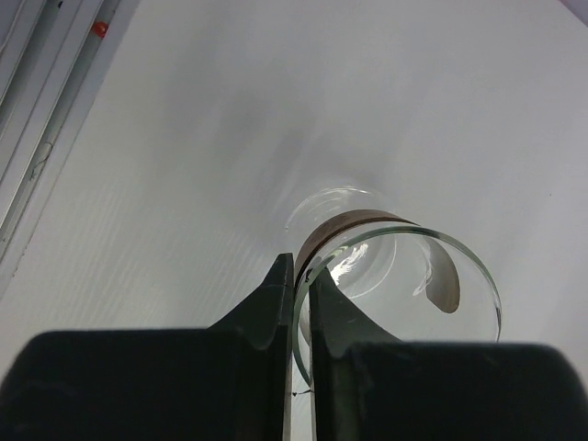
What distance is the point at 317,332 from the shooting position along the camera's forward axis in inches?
2.96

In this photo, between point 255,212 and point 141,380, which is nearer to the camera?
point 141,380

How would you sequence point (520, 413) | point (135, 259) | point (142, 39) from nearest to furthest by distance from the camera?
point (520, 413)
point (142, 39)
point (135, 259)

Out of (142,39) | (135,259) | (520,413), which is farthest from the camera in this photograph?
(135,259)

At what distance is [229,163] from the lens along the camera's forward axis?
22.9 cm

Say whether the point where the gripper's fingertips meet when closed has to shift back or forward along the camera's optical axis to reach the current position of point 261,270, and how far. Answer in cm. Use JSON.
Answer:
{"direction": "forward", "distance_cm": 9.9}

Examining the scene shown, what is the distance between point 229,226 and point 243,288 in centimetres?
4.5

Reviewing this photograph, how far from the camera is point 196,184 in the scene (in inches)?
8.94

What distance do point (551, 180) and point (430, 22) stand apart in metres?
0.162

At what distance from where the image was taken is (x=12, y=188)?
21.3 cm

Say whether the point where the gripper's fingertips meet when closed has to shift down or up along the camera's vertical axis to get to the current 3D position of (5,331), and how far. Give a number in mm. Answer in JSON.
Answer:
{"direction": "down", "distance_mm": 49}

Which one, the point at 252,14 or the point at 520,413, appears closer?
the point at 520,413

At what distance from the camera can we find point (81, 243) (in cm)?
21.8

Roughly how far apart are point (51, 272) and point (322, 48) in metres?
0.219

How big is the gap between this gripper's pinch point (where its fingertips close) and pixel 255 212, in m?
0.098

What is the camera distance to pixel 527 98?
27.0cm

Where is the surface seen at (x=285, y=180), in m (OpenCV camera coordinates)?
(-0.009, -0.027, 0.240)

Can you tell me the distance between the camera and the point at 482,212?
28.0 centimetres

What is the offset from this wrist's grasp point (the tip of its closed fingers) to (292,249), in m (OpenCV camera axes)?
(-0.005, 0.001, 0.101)

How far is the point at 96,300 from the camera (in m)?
0.227

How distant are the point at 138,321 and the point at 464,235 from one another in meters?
0.246

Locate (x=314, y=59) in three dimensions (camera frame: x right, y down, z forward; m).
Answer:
(0.010, -0.104, 0.229)

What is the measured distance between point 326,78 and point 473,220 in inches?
6.19

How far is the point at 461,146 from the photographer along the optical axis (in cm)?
26.5

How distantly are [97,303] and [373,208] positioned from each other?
0.195 meters

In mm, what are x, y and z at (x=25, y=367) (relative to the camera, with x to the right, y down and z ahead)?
(-25, 13, 33)

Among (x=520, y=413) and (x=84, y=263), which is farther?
(x=84, y=263)
